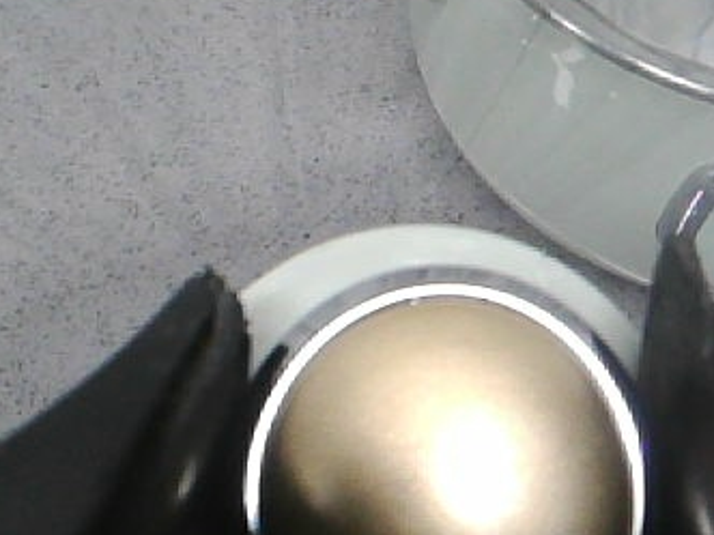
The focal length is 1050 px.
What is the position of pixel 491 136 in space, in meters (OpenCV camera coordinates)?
(0.043, -0.042, 0.339)

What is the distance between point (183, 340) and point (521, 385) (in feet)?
0.108

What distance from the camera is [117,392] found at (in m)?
0.094

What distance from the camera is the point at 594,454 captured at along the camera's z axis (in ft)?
0.341

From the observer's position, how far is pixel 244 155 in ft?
1.356

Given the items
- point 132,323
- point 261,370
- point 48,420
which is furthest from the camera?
point 132,323

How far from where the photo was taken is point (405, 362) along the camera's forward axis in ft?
0.352

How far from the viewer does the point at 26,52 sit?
443 mm

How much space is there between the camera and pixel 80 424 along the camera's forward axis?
0.089m

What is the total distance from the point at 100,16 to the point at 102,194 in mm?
87

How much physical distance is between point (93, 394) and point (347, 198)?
1.021ft

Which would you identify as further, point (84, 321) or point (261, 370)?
point (84, 321)

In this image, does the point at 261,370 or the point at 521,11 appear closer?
the point at 261,370

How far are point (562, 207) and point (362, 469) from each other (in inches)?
9.50

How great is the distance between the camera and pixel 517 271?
0.115 meters

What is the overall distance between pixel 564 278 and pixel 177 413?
0.152 feet

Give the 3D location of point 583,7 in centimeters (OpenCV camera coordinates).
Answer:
(5.9, -6.7, 26.5)

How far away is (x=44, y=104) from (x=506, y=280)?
35.5 cm

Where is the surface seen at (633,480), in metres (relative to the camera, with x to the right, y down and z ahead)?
(0.027, 0.020, 0.103)

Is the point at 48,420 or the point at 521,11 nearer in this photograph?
the point at 48,420

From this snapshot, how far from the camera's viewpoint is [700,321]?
107 millimetres

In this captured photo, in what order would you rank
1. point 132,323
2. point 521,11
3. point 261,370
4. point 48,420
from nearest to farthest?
point 48,420 → point 261,370 → point 521,11 → point 132,323

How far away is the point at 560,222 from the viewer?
1.120 feet
